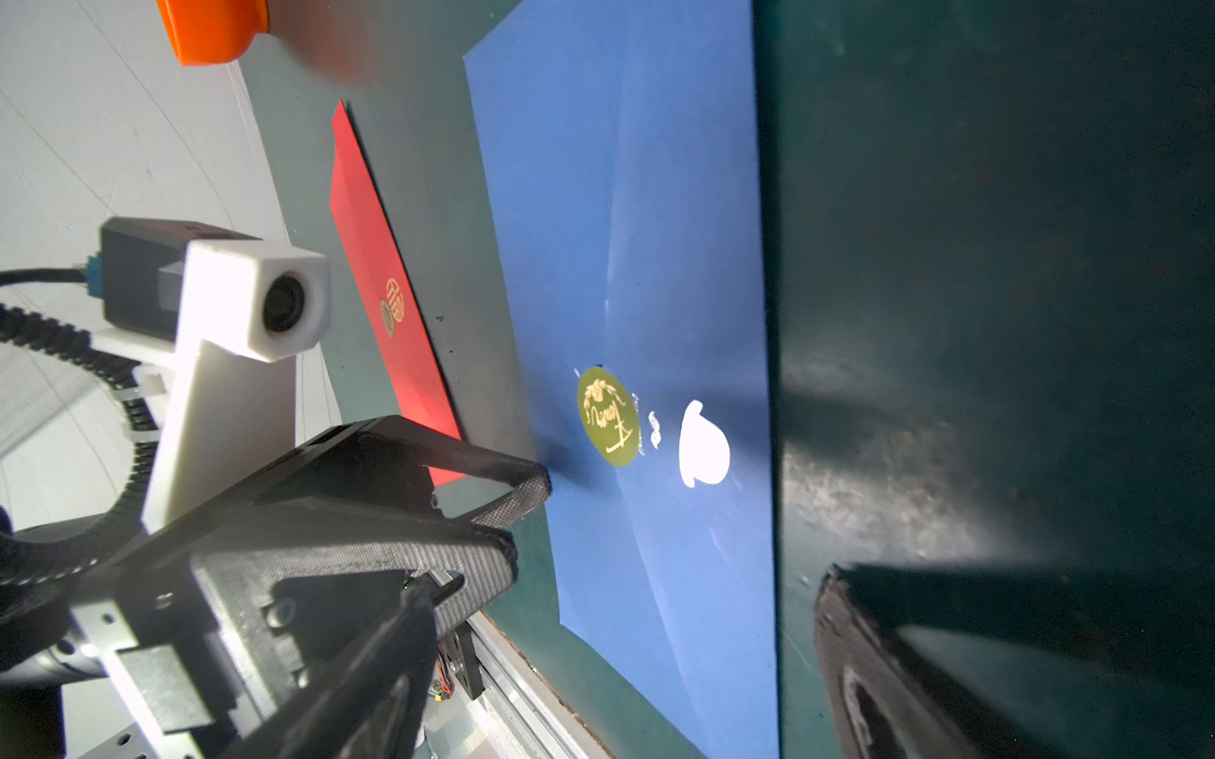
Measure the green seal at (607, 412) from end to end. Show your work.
Actual span ~ 3.0 cm
Opposite edges: (586, 371), (631, 460)
Span in the image = sqrt((631 - 586)**2 + (460 - 371)**2) = 100 px
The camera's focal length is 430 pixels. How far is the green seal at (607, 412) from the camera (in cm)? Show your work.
Distance = focal length * actual span / span in the image = 430 * 3.0 / 100 = 12.9 cm
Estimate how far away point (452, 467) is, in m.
0.174
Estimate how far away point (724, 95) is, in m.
0.086
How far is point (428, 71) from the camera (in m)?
0.171
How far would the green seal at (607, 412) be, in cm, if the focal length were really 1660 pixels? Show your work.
Distance = focal length * actual span / span in the image = 1660 * 3.0 / 100 = 49.8 cm
